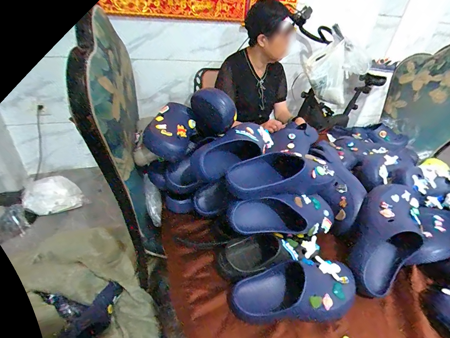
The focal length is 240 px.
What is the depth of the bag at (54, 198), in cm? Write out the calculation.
Endpoints: (21, 204), (80, 189)
Real size ≈ 36.0 cm
Apparent size = √((80 − 21)² + (204 − 189)²) = 61 px
Distance = focal length × real size ÷ apparent size = 240 × 36.0 ÷ 61 = 141.6 cm
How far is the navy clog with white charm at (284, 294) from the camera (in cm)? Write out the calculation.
Endpoints: (229, 294), (355, 290)
Real size ≈ 26.2 cm
Apparent size = √((355 − 229)² + (294 − 290)²) = 126 px
Distance = focal length × real size ÷ apparent size = 240 × 26.2 ÷ 126 = 49.9 cm
